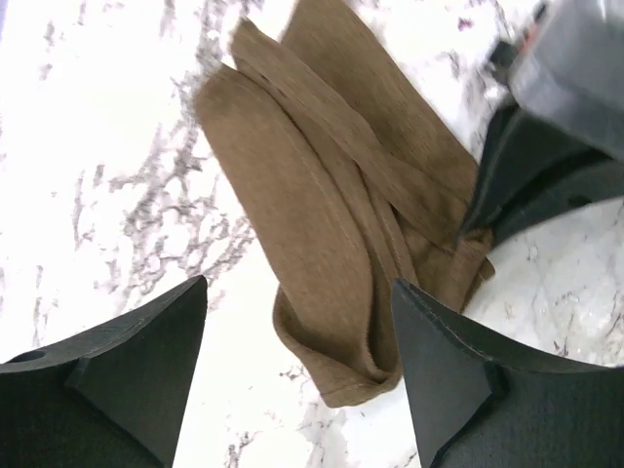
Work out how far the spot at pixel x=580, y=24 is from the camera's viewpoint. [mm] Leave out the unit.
62
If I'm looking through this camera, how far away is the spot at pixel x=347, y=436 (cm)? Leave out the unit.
26.9
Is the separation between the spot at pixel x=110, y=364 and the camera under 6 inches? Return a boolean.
True
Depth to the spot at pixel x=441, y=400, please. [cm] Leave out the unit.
9.1
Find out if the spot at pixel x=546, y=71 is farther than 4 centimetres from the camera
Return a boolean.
True
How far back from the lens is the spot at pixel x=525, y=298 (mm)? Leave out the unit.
217
